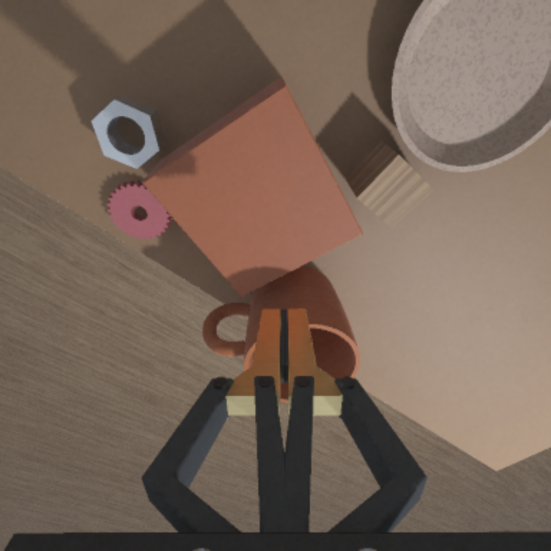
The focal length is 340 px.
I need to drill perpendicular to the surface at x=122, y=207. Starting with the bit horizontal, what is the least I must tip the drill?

approx. 89 degrees

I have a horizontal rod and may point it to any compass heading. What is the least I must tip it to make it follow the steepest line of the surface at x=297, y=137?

approx. 0 degrees

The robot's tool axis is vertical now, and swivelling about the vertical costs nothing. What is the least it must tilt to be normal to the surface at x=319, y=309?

approx. 89 degrees

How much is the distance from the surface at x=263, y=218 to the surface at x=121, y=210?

approx. 10.1 centimeters

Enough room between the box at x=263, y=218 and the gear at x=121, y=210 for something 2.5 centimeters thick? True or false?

false

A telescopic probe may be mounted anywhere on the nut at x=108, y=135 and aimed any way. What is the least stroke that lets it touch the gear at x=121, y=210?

approx. 1.4 centimeters

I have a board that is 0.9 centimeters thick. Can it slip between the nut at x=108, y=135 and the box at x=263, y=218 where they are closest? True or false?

false

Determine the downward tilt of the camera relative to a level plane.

approx. 55 degrees

